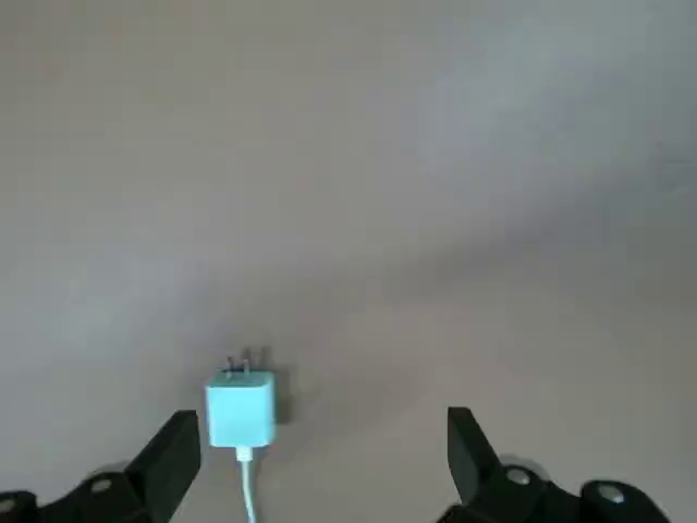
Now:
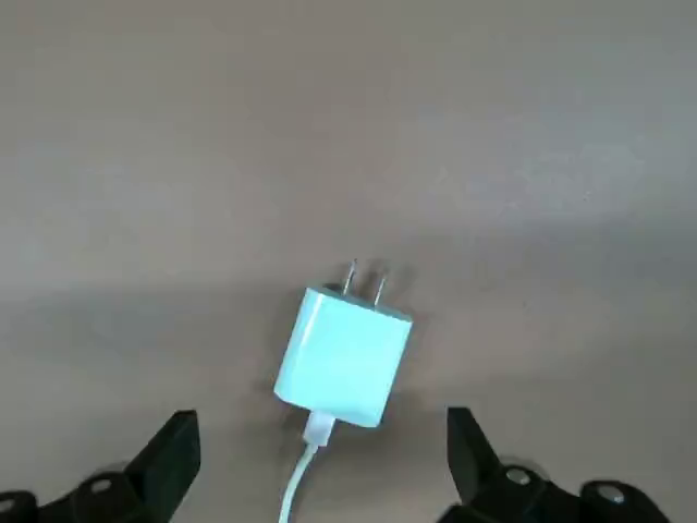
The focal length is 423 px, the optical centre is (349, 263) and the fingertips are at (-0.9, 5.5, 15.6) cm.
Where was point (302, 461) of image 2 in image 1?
[243, 478]
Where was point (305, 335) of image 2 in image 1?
[213, 410]
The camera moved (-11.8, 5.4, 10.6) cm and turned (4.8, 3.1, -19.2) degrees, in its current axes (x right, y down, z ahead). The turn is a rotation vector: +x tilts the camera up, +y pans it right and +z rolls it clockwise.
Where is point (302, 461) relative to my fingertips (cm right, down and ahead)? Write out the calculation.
Same point in image 1: (243, 478)
Lens distortion: small
With the camera's turn undone = (243, 478) rotated by (-4.8, -3.1, 19.2) degrees = (138, 474)
Parallax in x = 138 - 302 = -164 px
Pixels from centre = 138 - 349 = -211 px
Depth = (focal length * move right - pixels from centre * move ahead) / parallax = (423 * (-11.8) - (-211) * 10.6) / (-164) = (-4991.4 - (-2236.6)) / (-164) = -2754.8 / (-164) = 16.8 cm
Right of the camera = (x - centre x) * depth / focal length = (302 - 349) * 16.8 / 423 = -1.9 cm
Down from the camera = (y - centre y) * depth / focal length = (461 - 263) * 16.8 / 423 = 7.9 cm
Offset = (right, down, depth) - fingertips = (-1.9, 7.9, 16.8) - (-0.9, 5.5, 15.6) = (-1.0, 2.4, 1.2) cm
Between the fingers? no
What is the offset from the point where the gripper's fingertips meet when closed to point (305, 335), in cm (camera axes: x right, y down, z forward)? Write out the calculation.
Same point in image 1: (213, 410)
Lens distortion: small
With the camera's turn undone = (213, 410) rotated by (-4.8, -3.1, 19.2) degrees = (134, 394)
Parallax in x = 134 - 305 = -171 px
Pixels from centre = 134 - 349 = -215 px
Depth = (focal length * move right - pixels from centre * move ahead) / parallax = (423 * (-11.8) - (-215) * 10.6) / (-171) = (-4991.4 - (-2279)) / (-171) = -2712.4 / (-171) = 15.9 cm
Right of the camera = (x - centre x) * depth / focal length = (305 - 349) * 15.9 / 423 = -1.7 cm
Down from the camera = (y - centre y) * depth / focal length = (335 - 263) * 15.9 / 423 = 2.7 cm
Offset = (right, down, depth) - fingertips = (-1.7, 2.7, 15.9) - (-0.9, 5.5, 15.6) = (-0.8, -2.8, 0.3) cm
Between the fingers? no
